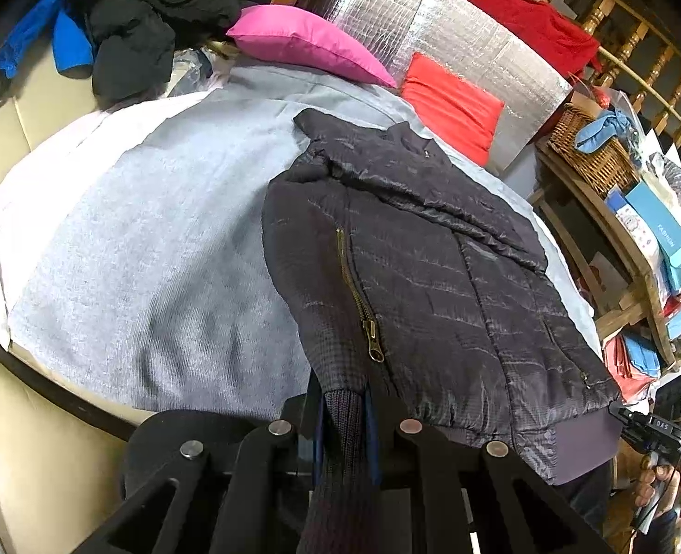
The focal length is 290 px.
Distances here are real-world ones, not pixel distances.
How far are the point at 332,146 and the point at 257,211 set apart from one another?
15.3 cm

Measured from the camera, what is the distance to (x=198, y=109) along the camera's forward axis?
0.390 meters

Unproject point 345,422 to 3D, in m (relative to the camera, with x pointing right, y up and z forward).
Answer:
(0.002, -0.052, 0.093)

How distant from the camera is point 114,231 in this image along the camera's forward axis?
0.671 feet

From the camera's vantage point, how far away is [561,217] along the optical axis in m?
1.012

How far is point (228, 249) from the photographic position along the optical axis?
23.8 cm

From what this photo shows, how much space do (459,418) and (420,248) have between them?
0.653ft

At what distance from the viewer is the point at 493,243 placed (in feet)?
1.347

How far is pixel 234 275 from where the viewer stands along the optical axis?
0.740 ft

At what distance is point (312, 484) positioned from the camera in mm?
62

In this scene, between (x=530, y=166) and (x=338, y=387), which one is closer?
(x=338, y=387)

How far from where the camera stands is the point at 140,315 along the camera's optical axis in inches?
6.88

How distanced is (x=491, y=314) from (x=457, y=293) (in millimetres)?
51

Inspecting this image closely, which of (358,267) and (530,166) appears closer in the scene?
(358,267)

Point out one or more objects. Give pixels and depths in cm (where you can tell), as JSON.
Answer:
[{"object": "brown woven wicker basket", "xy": [591, 153]}, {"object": "crumpled light blue cloth", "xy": [605, 127]}, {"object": "black quilted zip-up jacket", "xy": [457, 282], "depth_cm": 31.6}, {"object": "pale grey knitted cover", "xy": [133, 259], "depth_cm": 19.8}]

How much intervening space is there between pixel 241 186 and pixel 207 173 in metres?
0.049

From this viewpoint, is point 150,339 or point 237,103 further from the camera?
point 237,103

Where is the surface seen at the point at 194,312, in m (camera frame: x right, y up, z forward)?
(-0.111, -0.026, 0.193)
